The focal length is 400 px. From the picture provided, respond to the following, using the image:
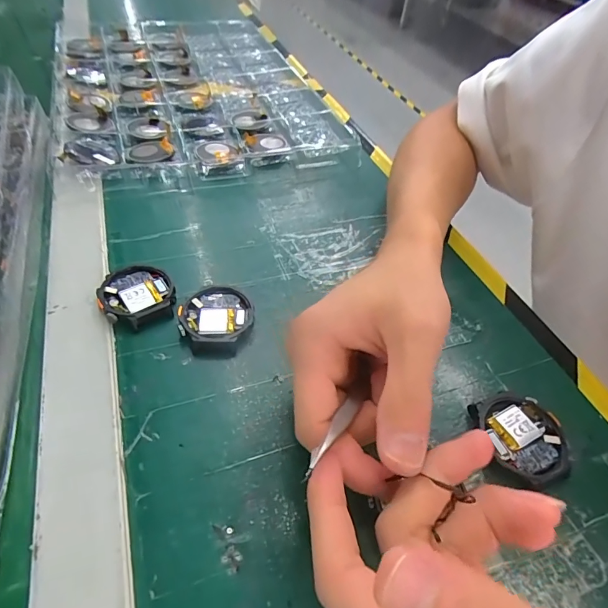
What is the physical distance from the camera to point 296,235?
346 mm

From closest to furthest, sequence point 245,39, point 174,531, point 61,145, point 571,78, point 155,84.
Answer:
point 174,531 < point 571,78 < point 61,145 < point 155,84 < point 245,39

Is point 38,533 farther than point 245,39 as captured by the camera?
No

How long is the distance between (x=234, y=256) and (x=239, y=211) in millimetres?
59

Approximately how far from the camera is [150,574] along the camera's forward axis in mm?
178

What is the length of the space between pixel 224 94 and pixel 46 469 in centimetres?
47.5

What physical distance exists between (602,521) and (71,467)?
276 millimetres

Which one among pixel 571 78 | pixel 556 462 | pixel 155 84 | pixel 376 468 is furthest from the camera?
pixel 155 84

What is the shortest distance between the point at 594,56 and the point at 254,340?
0.289 m

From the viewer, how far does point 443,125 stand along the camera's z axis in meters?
0.359

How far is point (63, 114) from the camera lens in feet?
1.414

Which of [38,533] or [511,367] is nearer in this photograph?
[38,533]

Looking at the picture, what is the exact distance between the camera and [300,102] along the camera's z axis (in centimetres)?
51.0

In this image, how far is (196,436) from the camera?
0.221m

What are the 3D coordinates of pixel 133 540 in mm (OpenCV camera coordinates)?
(-80, 111, 187)

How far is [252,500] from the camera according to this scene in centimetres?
20.2

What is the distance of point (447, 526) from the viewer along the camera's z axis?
5.96 inches

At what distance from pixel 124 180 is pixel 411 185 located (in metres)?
0.258

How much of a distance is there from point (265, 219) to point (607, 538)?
1.021 feet

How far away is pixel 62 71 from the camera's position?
51.1 cm

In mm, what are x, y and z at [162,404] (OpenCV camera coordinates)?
(-82, 58, 232)

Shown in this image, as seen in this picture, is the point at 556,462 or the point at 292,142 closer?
the point at 556,462

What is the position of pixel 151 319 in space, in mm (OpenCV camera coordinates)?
(-102, 11, 267)
